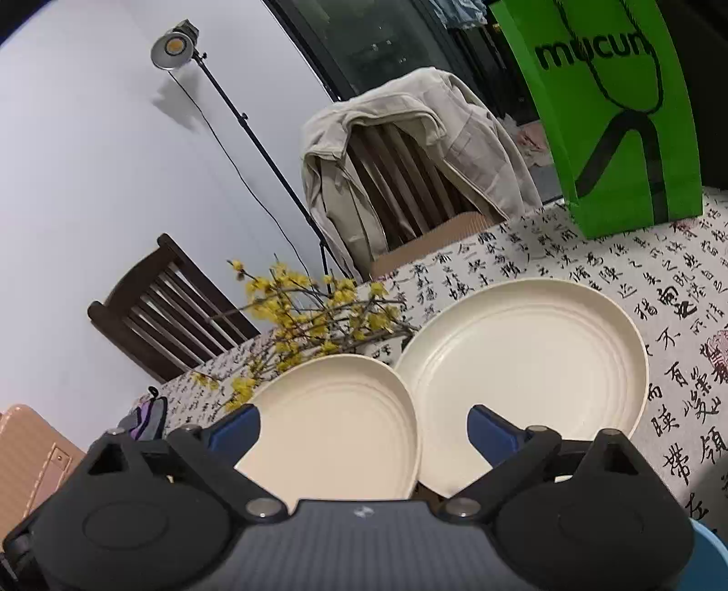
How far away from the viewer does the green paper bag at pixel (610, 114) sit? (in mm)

205

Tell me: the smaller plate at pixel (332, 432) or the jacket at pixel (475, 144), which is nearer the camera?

smaller plate

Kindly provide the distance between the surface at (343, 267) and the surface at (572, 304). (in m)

0.933

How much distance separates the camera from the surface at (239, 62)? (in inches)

43.7

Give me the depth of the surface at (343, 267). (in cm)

112.8

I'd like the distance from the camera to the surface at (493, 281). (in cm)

34.5

